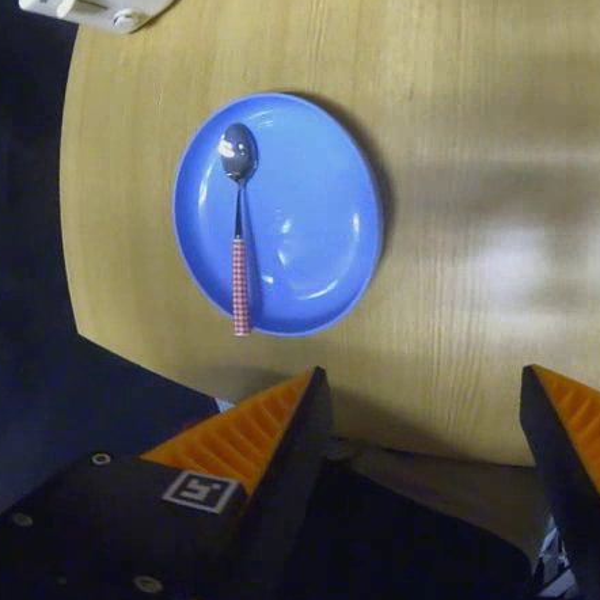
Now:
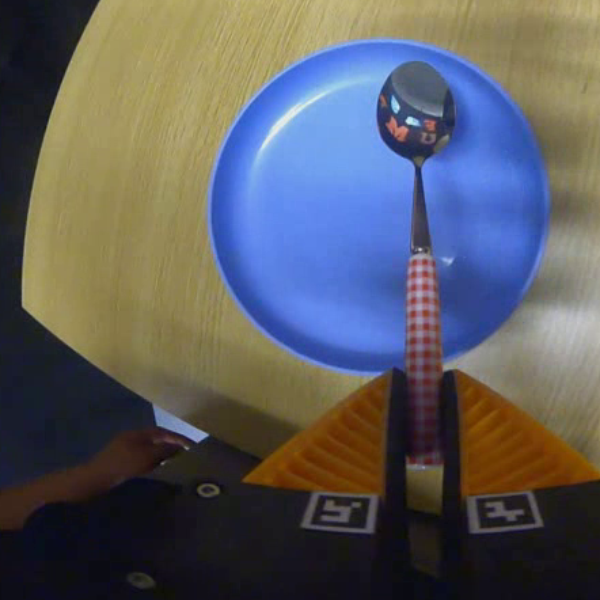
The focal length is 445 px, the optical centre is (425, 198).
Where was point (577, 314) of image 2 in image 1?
[440, 274]
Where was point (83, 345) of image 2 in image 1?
[134, 352]
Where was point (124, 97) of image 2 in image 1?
[108, 159]
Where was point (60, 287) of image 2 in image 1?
[103, 313]
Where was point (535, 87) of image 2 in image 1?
[374, 101]
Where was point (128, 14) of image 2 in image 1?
[91, 91]
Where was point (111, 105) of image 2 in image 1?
[101, 167]
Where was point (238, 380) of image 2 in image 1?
[234, 354]
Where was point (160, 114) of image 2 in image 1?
[136, 169]
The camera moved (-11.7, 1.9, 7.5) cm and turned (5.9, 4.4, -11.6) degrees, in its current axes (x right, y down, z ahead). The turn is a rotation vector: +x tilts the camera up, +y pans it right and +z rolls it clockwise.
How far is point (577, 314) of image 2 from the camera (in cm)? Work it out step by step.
Same point in image 1: (440, 274)
Lens distortion: too large to triangulate
Depth by eye ≈ 23.7 cm
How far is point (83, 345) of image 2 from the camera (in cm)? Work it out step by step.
Same point in image 1: (134, 352)
Lens distortion: too large to triangulate
Depth by eye ≈ 31.3 cm
